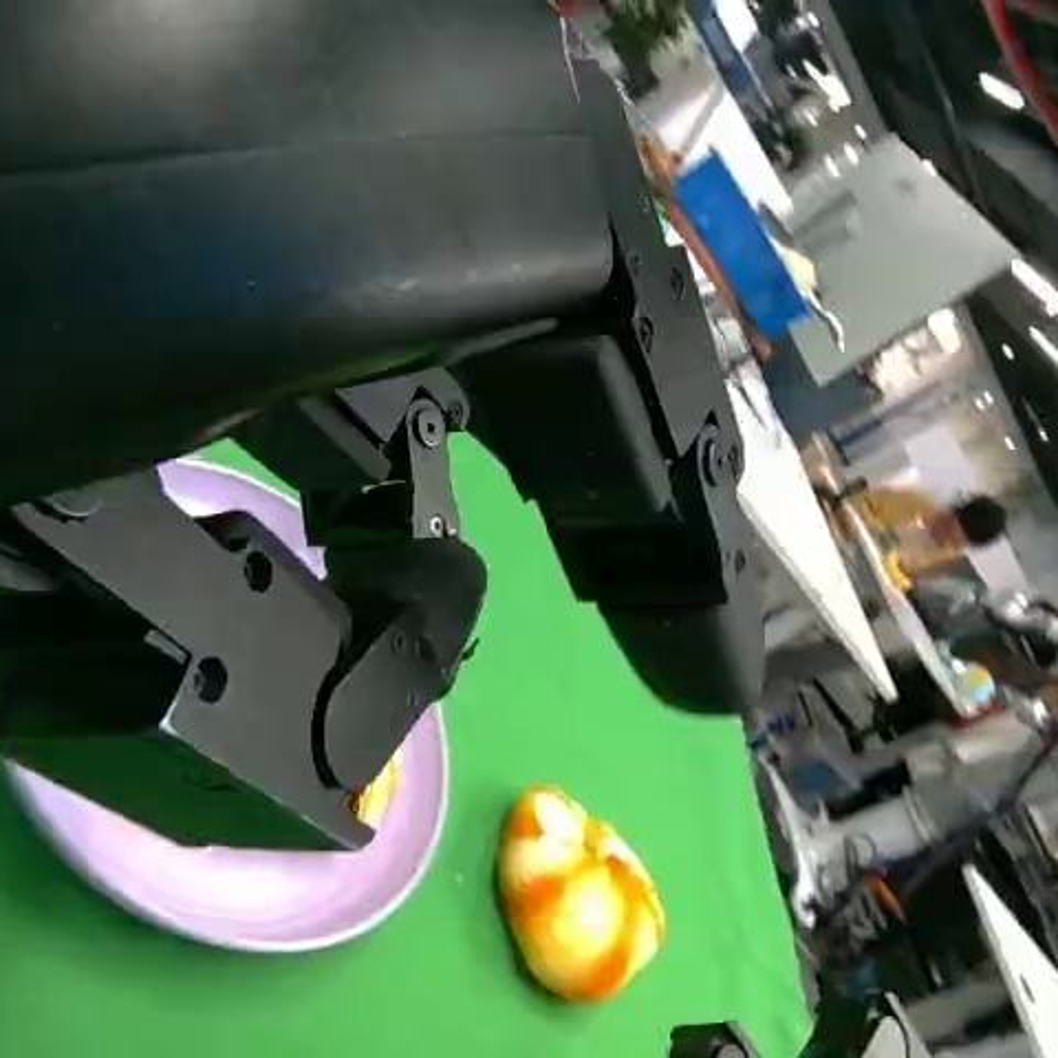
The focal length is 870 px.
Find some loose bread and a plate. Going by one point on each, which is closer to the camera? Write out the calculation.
Loose bread: pixel (578, 893), depth ≈ 40.8 cm
Plate: pixel (245, 904), depth ≈ 29.3 cm
Comparison: 29.3 < 40.8
Closer to the camera: plate
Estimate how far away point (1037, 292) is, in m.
5.264
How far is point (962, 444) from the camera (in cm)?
537.2
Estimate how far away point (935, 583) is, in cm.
277.7
